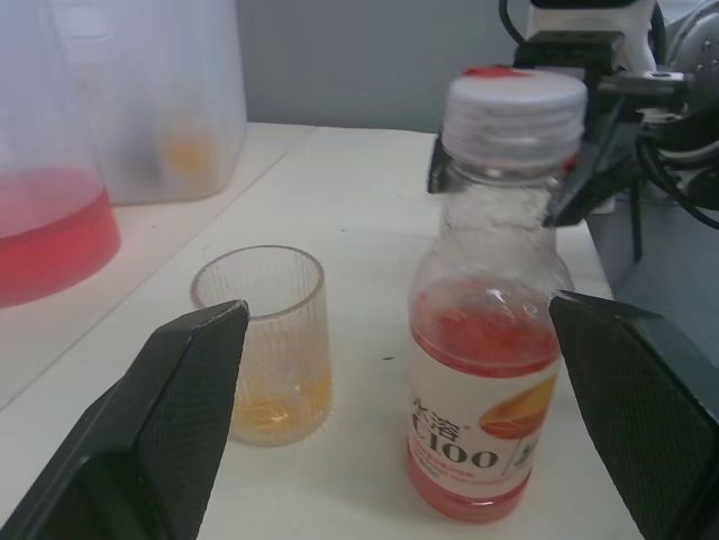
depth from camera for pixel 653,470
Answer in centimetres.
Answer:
roughly 6.7 cm
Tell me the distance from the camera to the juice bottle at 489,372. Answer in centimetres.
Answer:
roughly 16.1 cm
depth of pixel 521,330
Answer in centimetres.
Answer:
roughly 15.6 cm
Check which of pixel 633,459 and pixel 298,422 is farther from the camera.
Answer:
pixel 298,422
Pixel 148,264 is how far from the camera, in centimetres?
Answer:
roughly 41.9 cm
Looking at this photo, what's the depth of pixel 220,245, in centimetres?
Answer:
roughly 44.4 cm
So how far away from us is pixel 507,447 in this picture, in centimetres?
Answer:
roughly 18.1 cm
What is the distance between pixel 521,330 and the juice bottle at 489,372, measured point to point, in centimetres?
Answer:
roughly 2.0 cm
